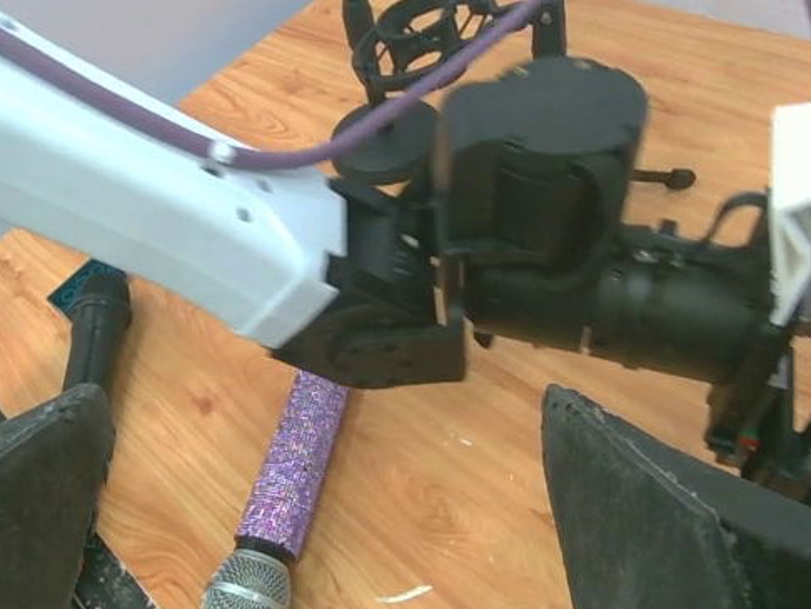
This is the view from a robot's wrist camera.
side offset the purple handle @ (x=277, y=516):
0.036 m left
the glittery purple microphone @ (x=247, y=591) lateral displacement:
0.049 m left
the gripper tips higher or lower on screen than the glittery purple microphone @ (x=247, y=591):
higher
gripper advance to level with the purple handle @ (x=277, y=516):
0.102 m
